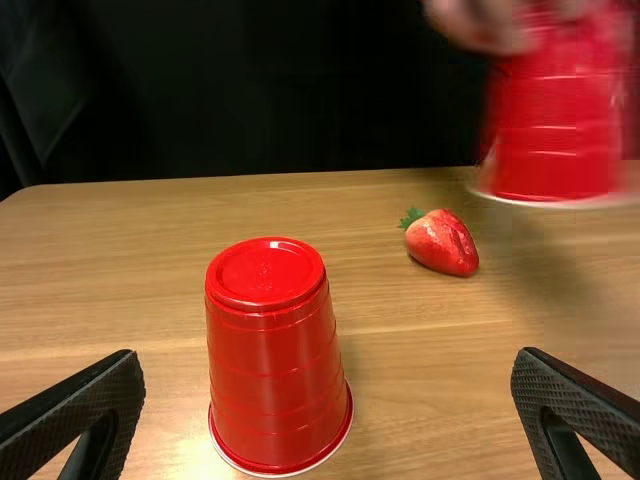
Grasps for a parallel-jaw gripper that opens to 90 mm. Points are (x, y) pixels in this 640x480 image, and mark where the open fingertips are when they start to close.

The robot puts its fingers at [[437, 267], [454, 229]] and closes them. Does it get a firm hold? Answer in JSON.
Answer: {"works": true}

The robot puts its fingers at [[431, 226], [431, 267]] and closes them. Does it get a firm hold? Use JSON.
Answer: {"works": true}

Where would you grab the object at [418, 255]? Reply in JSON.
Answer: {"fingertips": [[403, 231], [484, 261]]}

